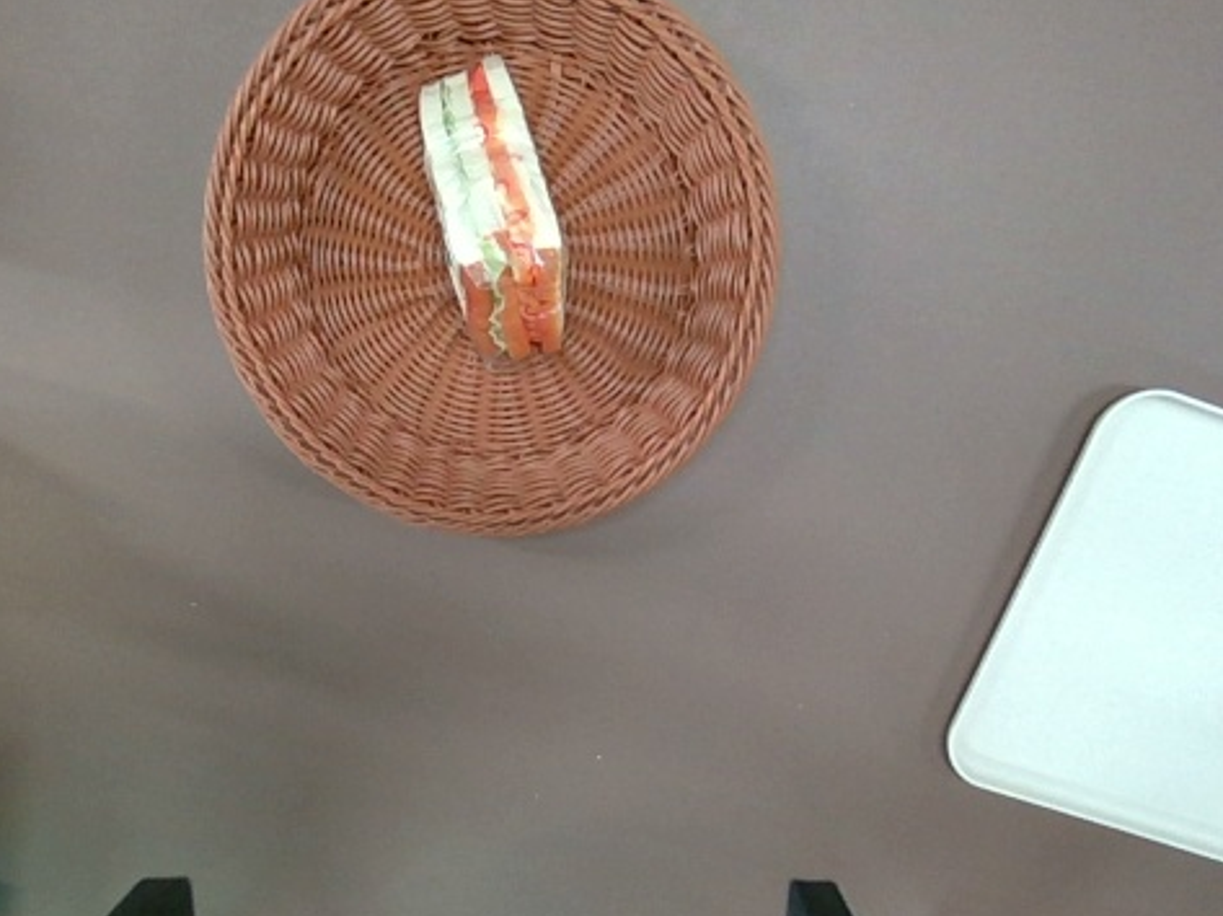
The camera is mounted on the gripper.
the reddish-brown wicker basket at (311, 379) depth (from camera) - 55.6 centimeters.
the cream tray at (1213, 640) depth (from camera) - 61.7 centimeters.
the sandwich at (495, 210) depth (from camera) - 45.2 centimeters.
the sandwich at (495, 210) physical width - 5.1 centimeters.
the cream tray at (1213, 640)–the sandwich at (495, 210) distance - 50.6 centimeters.
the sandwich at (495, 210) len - 14.5 centimeters.
